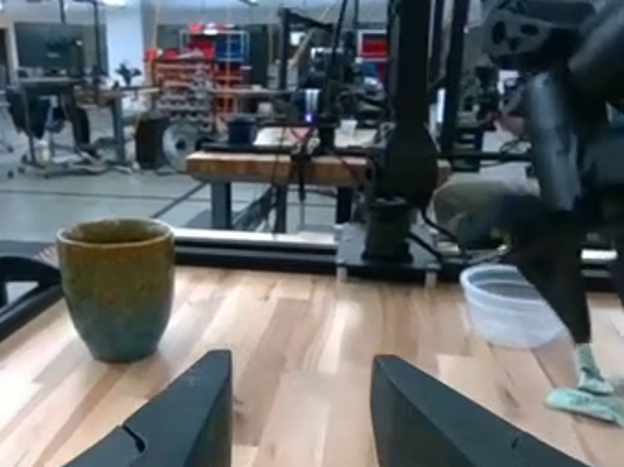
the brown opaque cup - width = 94 millimetres
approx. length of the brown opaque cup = 132 millimetres
